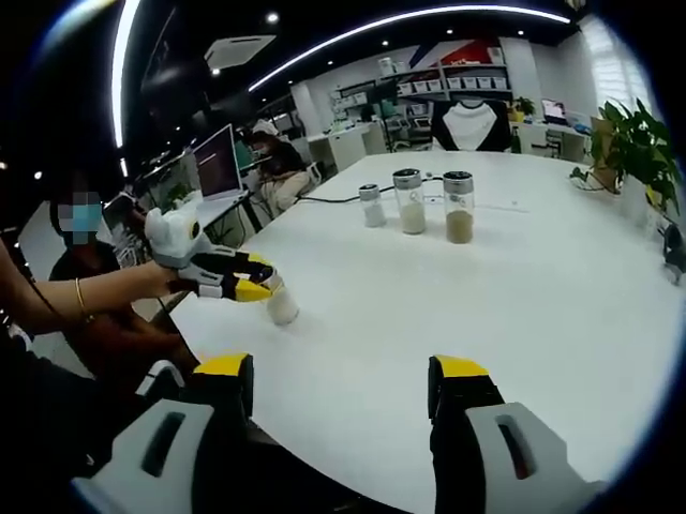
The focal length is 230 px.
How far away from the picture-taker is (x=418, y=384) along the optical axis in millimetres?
206

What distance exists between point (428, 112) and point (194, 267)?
520.4 centimetres

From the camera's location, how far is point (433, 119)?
1.014m

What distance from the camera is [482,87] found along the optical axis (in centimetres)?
278.3

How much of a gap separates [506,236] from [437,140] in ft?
3.088

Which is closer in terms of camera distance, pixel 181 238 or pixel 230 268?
pixel 181 238

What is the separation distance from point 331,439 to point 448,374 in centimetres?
18.7

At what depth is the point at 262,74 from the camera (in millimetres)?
3605

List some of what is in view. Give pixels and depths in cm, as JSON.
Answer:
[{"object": "seasoning bottle", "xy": [282, 307], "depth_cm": 32.5}, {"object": "white table", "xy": [515, 300], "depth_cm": 24.0}]

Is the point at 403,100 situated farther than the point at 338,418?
Yes

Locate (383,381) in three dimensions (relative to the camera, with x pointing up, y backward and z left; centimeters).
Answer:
(-14.1, -22.3, -4.8)

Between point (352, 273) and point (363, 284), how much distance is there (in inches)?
1.49

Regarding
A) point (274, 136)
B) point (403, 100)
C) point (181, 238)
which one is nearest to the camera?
point (181, 238)

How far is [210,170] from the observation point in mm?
721

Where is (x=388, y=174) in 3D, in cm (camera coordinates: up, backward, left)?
(31.4, -80.9, -18.4)

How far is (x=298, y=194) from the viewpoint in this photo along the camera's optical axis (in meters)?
2.175

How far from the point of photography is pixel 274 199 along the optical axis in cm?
204.5

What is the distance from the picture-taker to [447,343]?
0.772ft
